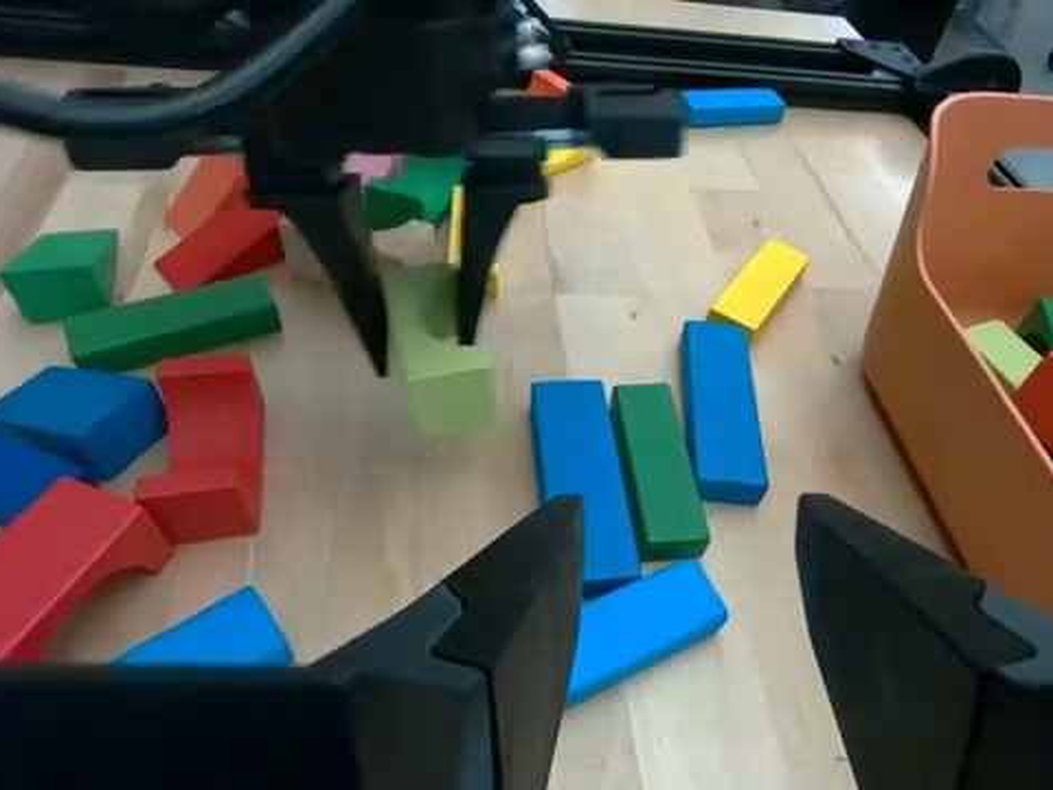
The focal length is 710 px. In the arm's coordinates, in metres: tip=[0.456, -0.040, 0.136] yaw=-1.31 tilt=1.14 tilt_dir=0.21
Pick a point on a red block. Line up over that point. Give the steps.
Red block: pixel (84, 536)
Spot straight below the gripper: (613, 785)
Error right in the image ≈ -0.155 m
Error up in the image ≈ 0.050 m
Image right, in the arm's axes = (cos(yaw), sin(yaw)) = (cos(-1.31), sin(-1.31)) = (0.258, -0.966)
Image up, in the arm's axes = (-sin(yaw), cos(yaw)) = (0.966, 0.258)
Move = error right × image right + error up × image up = -0.155 × (0.258, -0.966) + 0.050 × (0.966, 0.258) = (0.008, 0.163) m
New position = tip + move = (0.456, -0.040) + (0.008, 0.163) = (0.464, 0.123) m
Distance to move = √(0.008² + 0.163²) = 0.163 m
Lined up already (within 0.02 m)? 0.163 ≥ 0.02, so no
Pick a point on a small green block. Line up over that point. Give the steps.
Small green block: pixel (446, 369)
Spot straight below the gripper: (613, 785)
Error right in the image ≈ -0.062 m
Error up in the image ≈ 0.112 m
Image right, in the arm's axes = (cos(yaw), sin(yaw)) = (cos(-1.31), sin(-1.31)) = (0.258, -0.966)
Image up, in the arm's axes = (-sin(yaw), cos(yaw)) = (0.966, 0.258)
Move = error right × image right + error up × image up = -0.062 × (0.258, -0.966) + 0.112 × (0.966, 0.258) = (0.092, 0.089) m
New position = tip + move = (0.456, -0.040) + (0.092, 0.089) = (0.548, 0.049) m
Distance to move = √(0.092² + 0.089²) = 0.128 m
Lined up already (within 0.02 m)? 0.128 ≥ 0.02, so no
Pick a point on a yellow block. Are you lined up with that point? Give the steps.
Yellow block: pixel (753, 297)
Spot straight below the gripper: (613, 785)
Error right in the image ≈ 0.064 m
Error up in the image ≈ 0.213 m
Image right, in the arm's axes = (cos(yaw), sin(yaw)) = (cos(-1.31), sin(-1.31)) = (0.258, -0.966)
Image up, in the arm's axes = (-sin(yaw), cos(yaw)) = (0.966, 0.258)
Move = error right × image right + error up × image up = 0.064 × (0.258, -0.966) + 0.213 × (0.966, 0.258) = (0.222, -0.007) m
New position = tip + move = (0.456, -0.040) + (0.222, -0.007) = (0.678, -0.047) m
Distance to move = √(0.222² + (-0.007)²) = 0.222 m
Lined up (within 0.02 m)? 0.222 ≥ 0.02, so no
